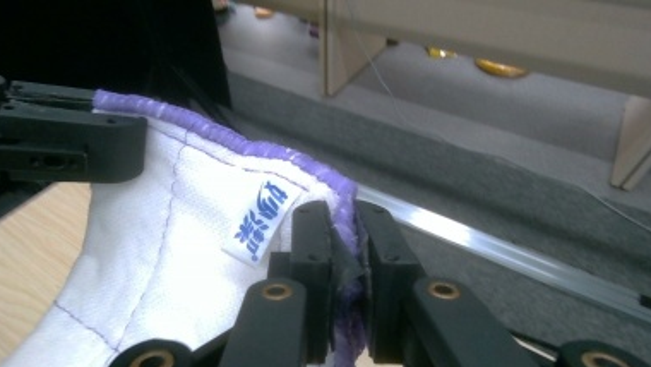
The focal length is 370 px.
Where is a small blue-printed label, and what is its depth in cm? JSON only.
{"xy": [245, 244], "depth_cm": 10.8}
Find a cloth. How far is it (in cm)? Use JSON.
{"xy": [173, 259], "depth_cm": 12.4}
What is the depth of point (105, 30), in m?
1.18
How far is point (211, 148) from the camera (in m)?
0.12
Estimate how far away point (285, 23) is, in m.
2.27
